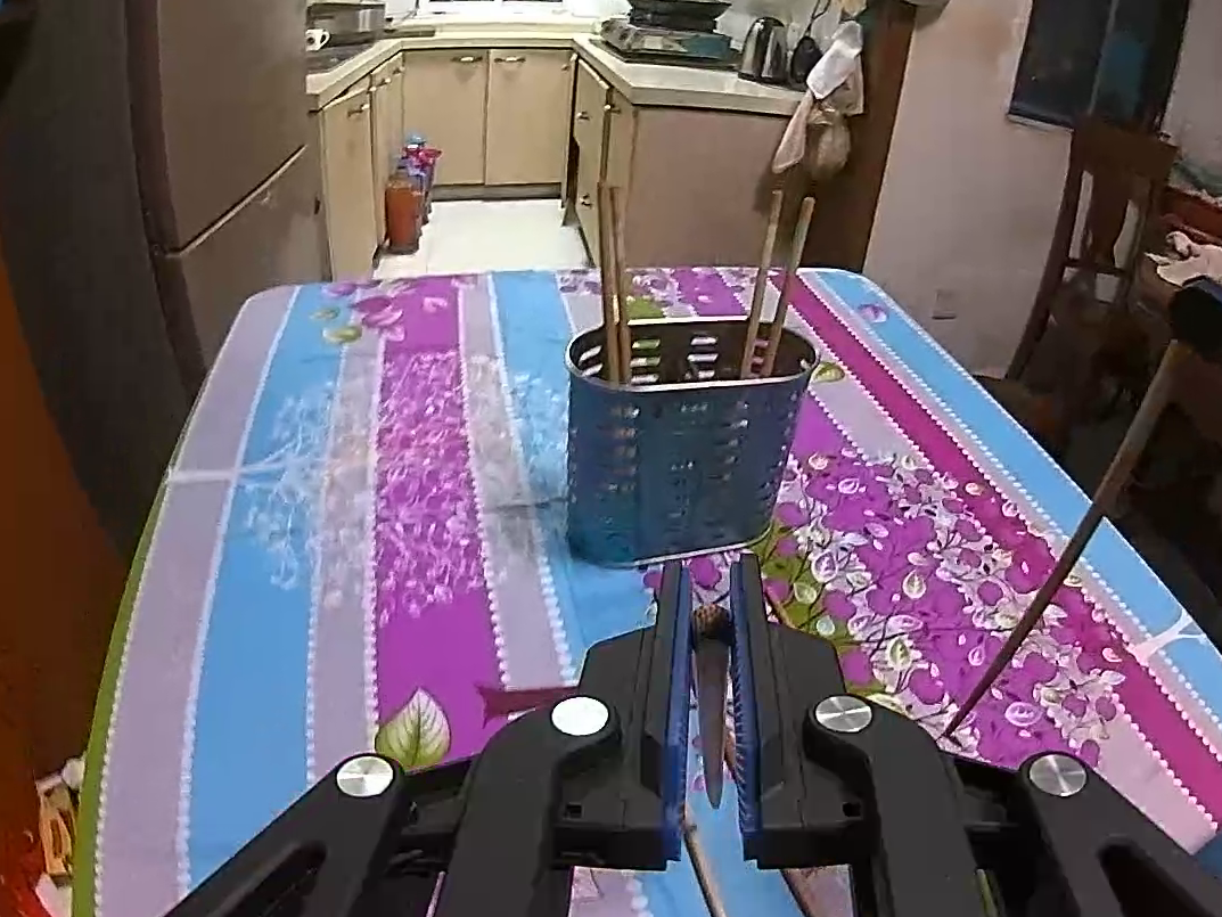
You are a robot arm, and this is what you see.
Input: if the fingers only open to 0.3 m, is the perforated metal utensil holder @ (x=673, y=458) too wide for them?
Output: no
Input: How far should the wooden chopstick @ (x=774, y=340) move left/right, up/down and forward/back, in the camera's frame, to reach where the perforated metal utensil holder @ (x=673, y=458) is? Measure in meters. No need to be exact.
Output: left by 0.06 / down by 0.07 / back by 0.03
